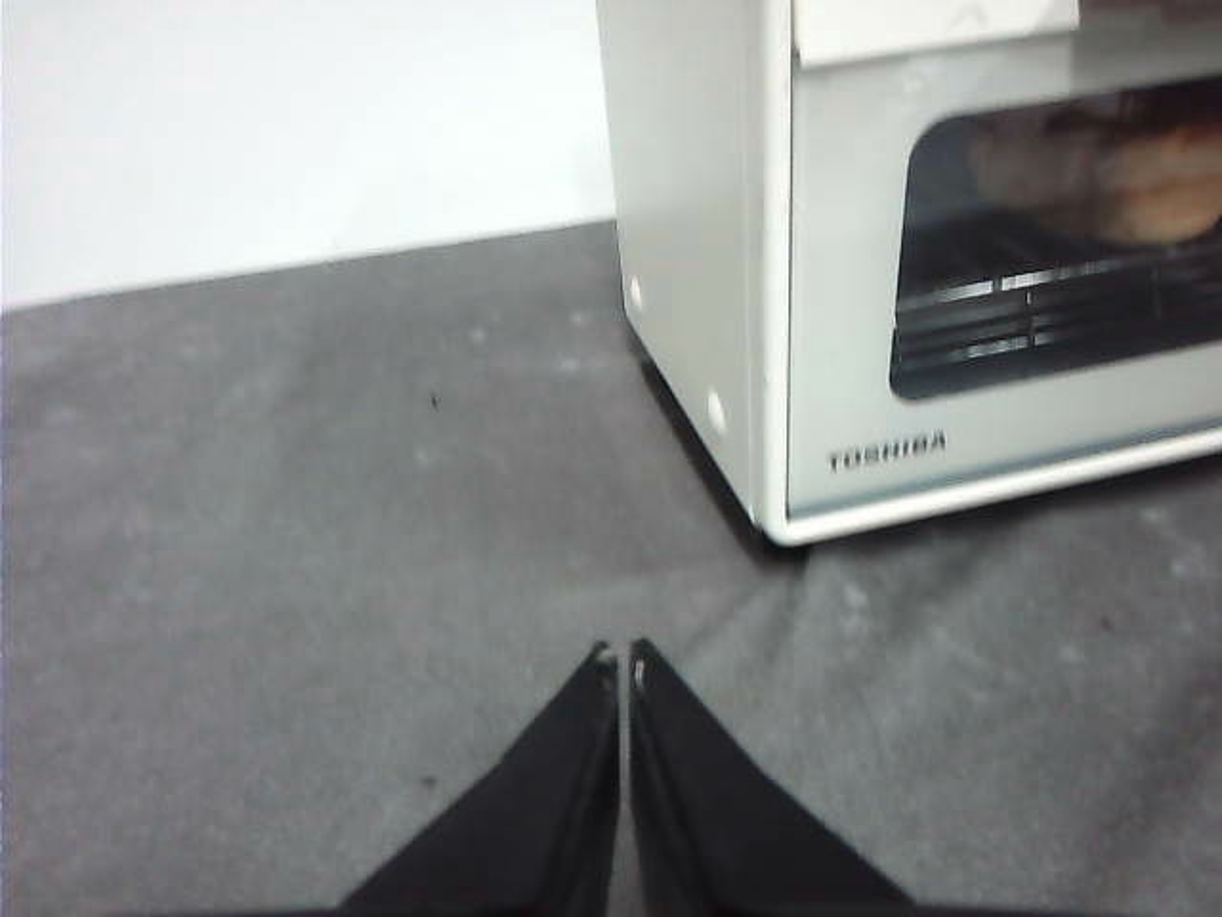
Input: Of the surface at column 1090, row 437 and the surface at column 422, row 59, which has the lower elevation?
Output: The surface at column 1090, row 437
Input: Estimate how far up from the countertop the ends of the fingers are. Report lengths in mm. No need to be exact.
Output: 117 mm
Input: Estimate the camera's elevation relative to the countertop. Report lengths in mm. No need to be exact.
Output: 210 mm
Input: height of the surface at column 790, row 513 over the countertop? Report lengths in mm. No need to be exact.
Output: 37 mm
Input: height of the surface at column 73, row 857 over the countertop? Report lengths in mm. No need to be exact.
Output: 0 mm
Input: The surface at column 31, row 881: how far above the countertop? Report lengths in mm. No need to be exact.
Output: 0 mm
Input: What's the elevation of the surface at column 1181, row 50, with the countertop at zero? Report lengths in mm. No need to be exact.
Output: 165 mm
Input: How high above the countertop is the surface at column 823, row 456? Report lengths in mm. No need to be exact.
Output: 57 mm
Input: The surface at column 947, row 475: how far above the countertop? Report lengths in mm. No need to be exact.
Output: 39 mm
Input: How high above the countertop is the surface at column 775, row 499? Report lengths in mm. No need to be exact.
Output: 44 mm
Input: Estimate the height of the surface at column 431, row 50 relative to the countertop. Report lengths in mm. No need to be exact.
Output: 136 mm
